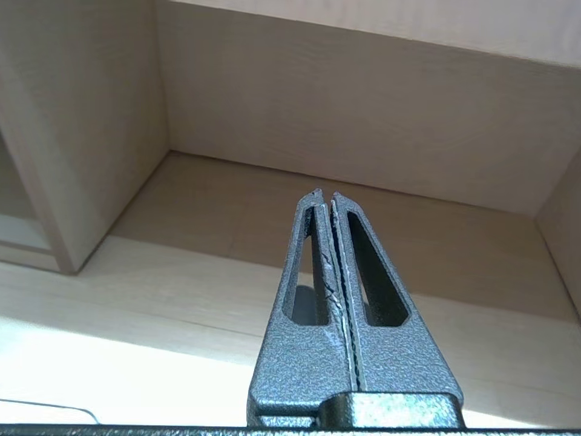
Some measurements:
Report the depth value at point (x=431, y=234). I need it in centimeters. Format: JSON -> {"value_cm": 107.3}
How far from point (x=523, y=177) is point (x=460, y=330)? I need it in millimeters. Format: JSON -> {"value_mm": 512}
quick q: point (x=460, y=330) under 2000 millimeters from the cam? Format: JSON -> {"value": true}
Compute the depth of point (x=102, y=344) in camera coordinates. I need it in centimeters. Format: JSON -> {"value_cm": 76.9}
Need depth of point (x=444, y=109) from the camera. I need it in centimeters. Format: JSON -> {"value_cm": 100.8}
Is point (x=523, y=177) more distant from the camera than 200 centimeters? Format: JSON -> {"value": false}
